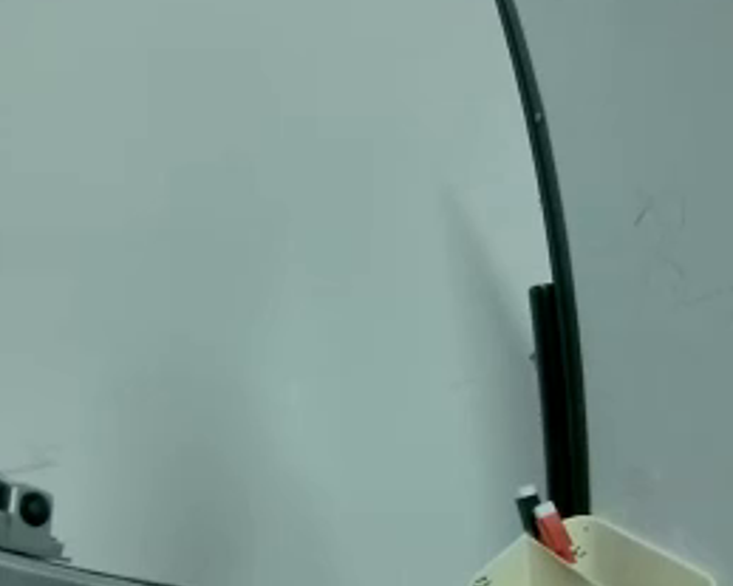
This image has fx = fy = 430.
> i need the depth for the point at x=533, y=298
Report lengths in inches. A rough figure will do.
11 inches.
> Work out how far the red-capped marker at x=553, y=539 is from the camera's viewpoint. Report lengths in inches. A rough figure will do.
The depth is 8 inches.
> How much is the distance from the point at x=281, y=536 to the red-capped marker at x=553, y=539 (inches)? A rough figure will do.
19 inches or so.
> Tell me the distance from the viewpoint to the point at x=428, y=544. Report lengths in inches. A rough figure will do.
Depth: 23 inches.
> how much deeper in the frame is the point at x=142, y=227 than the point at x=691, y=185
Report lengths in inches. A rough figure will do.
18 inches behind.
